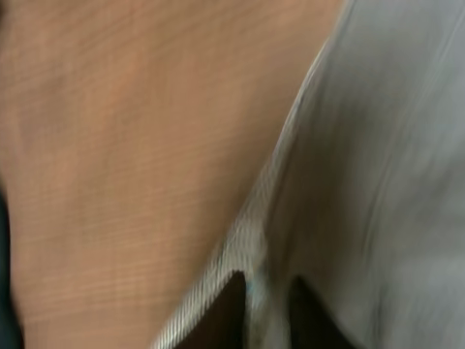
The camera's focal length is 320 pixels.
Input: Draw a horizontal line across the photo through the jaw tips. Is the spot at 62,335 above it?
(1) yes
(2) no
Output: (2) no
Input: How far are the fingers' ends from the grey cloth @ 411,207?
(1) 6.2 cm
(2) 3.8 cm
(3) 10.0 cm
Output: (1) 6.2 cm
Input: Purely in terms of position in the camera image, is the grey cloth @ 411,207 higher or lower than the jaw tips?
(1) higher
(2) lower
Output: (1) higher
